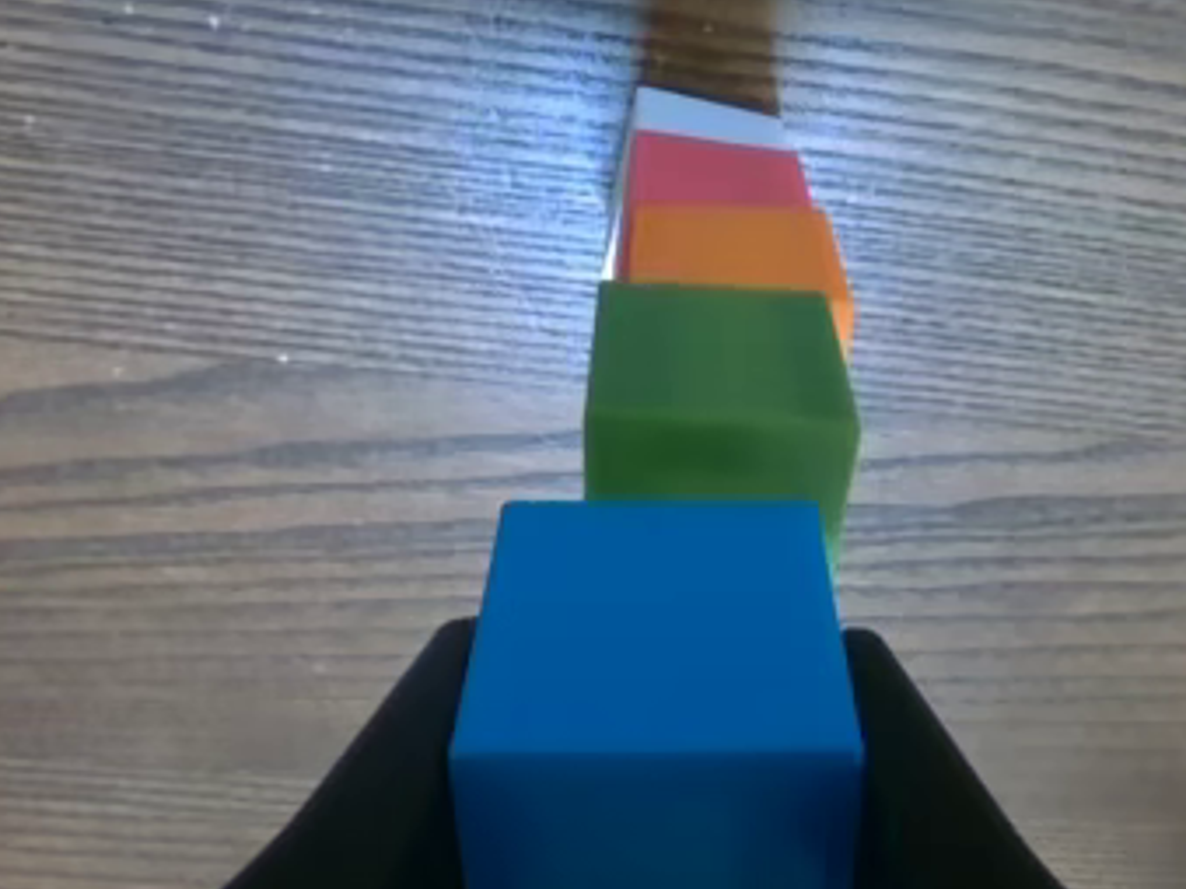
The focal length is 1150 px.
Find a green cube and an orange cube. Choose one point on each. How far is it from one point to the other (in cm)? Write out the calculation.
Green cube: at (722, 411), depth: about 10.6 cm
Orange cube: at (697, 243), depth: about 14.0 cm
Difference in the image plane: about 1.8 cm
Depth difference = 14.0 - 10.6 = 3.4 cm
Distance = sqrt(difference in the image plane^2 + depth difference^2) = sqrt(1.8^2 + 3.4^2) = 3.8 cm
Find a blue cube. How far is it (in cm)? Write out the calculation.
Location: (659, 747)
Edge pixels: (456, 728), (855, 728)
Apparent size = 855 - 456 = 399 px
Actual size: about 2.6 cm
Distance = focal length * actual size / apparent size = 1150 * 2.6 / 399 = 7.5 cm
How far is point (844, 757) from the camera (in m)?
0.074
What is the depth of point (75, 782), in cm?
27.9
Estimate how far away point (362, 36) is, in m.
0.192
